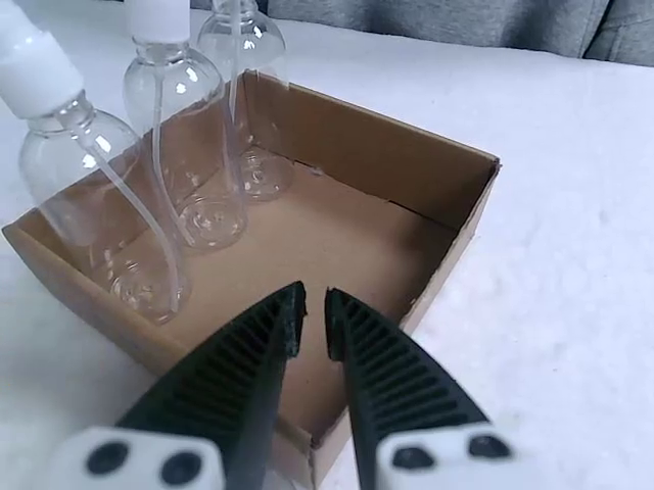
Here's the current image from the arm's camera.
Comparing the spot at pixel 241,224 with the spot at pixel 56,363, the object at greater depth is the spot at pixel 241,224.
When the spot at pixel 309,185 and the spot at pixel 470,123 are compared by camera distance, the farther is the spot at pixel 470,123.
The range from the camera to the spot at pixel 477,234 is 27.8 cm.
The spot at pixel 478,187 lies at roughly 24.2 cm from the camera.
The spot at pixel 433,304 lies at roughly 24.1 cm from the camera.
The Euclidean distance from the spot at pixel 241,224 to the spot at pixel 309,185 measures 5.5 cm.
